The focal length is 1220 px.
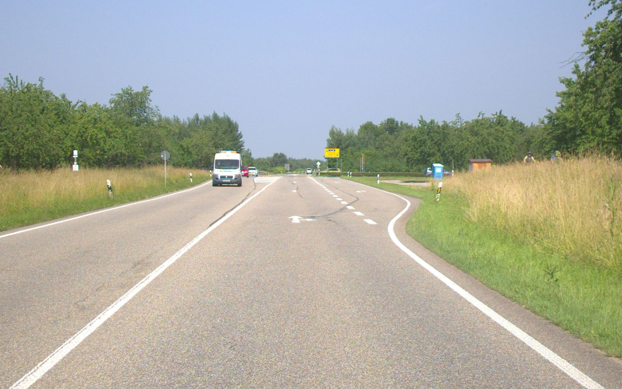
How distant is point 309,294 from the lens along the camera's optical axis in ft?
47.6

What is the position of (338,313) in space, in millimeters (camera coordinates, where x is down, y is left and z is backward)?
(1224, -288, -12649)

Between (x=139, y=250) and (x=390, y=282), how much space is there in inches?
253

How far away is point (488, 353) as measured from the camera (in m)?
10.1

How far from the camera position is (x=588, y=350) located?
10.3 metres

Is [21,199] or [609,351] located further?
[21,199]

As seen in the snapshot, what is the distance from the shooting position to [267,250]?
21.9 meters

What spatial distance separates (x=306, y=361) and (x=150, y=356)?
1272 millimetres

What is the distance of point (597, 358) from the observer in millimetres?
9931

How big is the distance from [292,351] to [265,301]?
368 centimetres

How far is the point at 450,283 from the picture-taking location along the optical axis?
16231mm

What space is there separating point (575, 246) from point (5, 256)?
383 inches

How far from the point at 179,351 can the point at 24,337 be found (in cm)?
159

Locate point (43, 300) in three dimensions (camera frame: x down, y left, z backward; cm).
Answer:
(118, 298, -1359)

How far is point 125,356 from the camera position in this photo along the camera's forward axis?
32.0 ft

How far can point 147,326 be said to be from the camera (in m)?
11.5

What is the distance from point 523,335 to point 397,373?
8.21 feet

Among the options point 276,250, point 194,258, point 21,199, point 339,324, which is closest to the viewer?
point 339,324

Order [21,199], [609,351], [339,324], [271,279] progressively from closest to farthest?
[609,351], [339,324], [271,279], [21,199]

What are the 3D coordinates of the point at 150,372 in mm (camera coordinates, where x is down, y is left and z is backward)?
(1305, 1184, -9021)

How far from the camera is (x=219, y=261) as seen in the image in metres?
18.9

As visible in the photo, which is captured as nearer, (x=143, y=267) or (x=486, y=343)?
(x=486, y=343)

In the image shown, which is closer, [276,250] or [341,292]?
[341,292]
